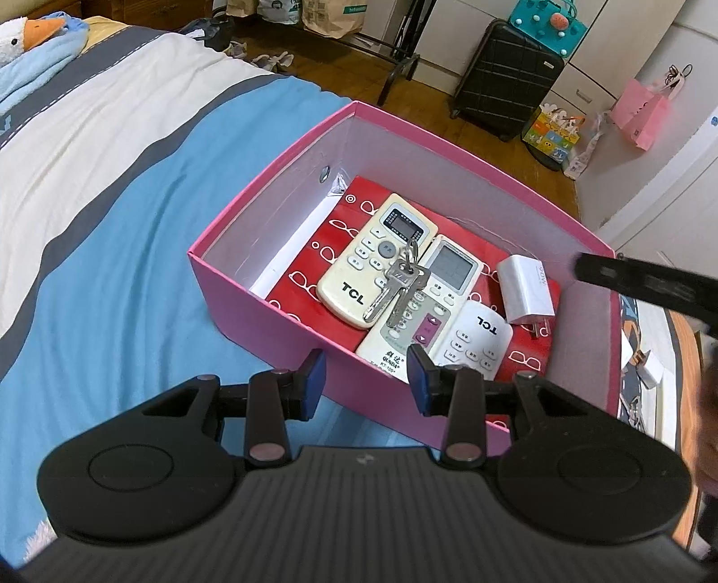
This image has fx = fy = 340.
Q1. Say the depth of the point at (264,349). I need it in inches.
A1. 8 inches, roughly.

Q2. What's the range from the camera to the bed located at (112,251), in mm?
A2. I'd estimate 243 millimetres.

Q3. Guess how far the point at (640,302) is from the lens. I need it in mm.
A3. About 406 millimetres.

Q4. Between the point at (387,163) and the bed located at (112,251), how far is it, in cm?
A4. I get 27 centimetres.

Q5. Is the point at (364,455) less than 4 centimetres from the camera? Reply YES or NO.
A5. NO

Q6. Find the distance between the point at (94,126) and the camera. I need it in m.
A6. Roughly 0.31 metres from the viewpoint.

